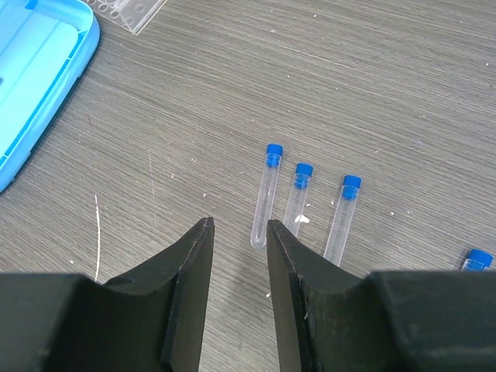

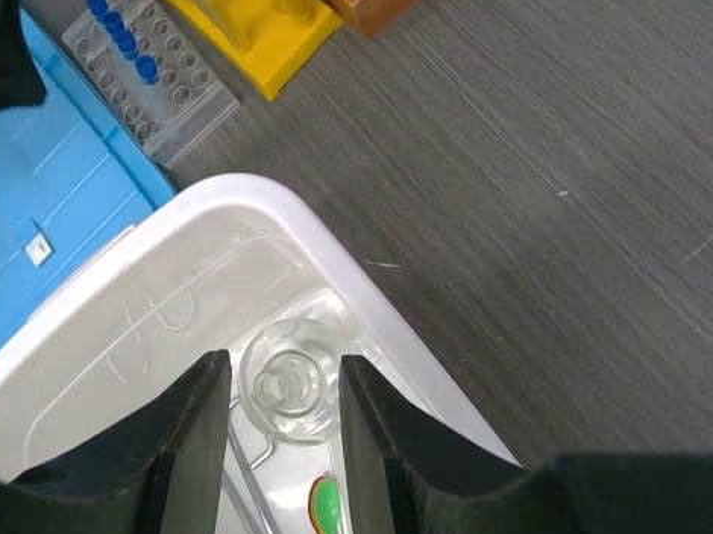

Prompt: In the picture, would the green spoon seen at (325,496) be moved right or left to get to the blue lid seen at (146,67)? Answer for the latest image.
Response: left

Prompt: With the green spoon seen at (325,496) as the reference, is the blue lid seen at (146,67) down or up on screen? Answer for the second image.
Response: up

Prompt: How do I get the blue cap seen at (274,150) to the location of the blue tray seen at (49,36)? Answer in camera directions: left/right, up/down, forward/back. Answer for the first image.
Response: left by 0.233 m / up by 0.132 m / forward by 0.073 m

